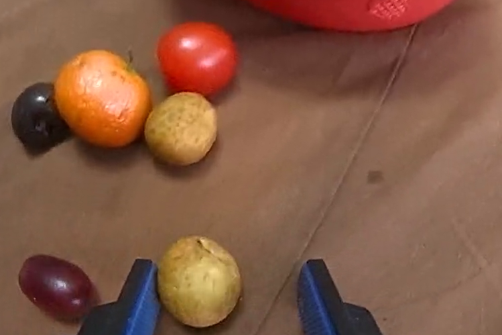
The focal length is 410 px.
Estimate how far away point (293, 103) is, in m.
0.166
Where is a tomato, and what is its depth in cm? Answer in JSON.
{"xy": [196, 56], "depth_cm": 15.3}
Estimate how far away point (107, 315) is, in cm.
9.0
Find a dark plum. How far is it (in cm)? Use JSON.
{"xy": [39, 115], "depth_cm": 15.2}
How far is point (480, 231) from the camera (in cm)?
13.0
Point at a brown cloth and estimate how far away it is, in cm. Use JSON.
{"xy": [494, 205], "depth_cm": 13.5}
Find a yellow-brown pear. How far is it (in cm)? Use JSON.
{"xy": [180, 127], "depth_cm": 13.9}
